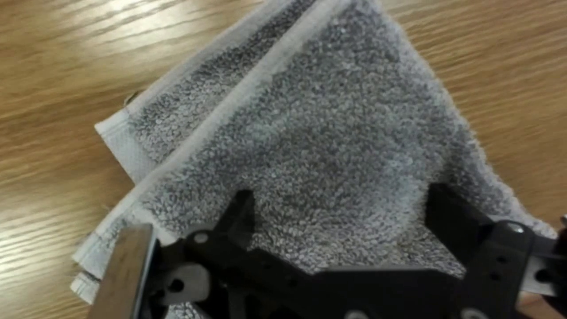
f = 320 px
Measured from the camera, the cloth at pixel [336, 115] sits behind the surface at [366, 298] by 2.5 inches.
From where the picture was taken, the surface at [195, 157] is about 5.7 inches away.
The surface at [133, 90] has a depth from the camera of 5.7 inches.
As far as I can tell, the surface at [189, 208] is 6.0 inches from the camera.
Seen from the camera, the surface at [25, 287] lies at a depth of 6.4 inches.
Measured from the camera, the surface at [363, 116] is 5.8 inches away.
The estimated depth of the surface at [241, 67] from the camera is 5.6 inches.
